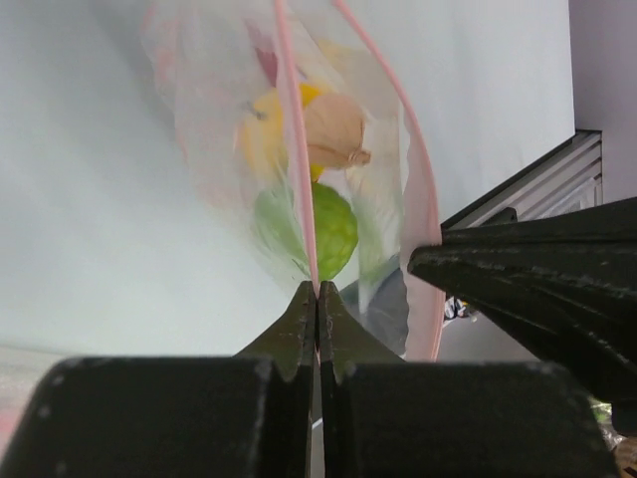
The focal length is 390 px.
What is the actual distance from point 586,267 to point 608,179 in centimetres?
71.5

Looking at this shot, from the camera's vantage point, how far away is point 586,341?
12.4cm

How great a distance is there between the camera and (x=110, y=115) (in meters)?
0.315

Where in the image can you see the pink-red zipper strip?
[294, 139]

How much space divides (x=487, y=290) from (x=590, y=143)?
0.655 metres

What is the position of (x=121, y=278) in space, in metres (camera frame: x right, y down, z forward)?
(-0.186, 0.038, 0.360)

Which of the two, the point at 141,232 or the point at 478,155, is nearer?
the point at 141,232

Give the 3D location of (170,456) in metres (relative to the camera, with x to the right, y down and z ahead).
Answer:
(-0.011, 0.016, 0.028)

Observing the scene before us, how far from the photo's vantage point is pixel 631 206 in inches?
4.72

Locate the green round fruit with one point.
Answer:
(333, 227)

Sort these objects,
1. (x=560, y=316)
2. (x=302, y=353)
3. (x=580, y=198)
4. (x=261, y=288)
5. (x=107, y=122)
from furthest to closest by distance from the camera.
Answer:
(x=580, y=198)
(x=261, y=288)
(x=107, y=122)
(x=560, y=316)
(x=302, y=353)

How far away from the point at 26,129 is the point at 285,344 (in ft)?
1.046

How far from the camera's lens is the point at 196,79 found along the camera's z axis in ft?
1.112

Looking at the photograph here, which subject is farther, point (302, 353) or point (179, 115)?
point (179, 115)

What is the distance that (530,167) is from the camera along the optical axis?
1.926 feet

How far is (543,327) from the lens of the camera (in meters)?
0.131

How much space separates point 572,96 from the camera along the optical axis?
0.582m

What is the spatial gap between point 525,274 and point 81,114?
334 mm

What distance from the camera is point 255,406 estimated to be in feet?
0.105

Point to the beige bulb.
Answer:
[333, 129]
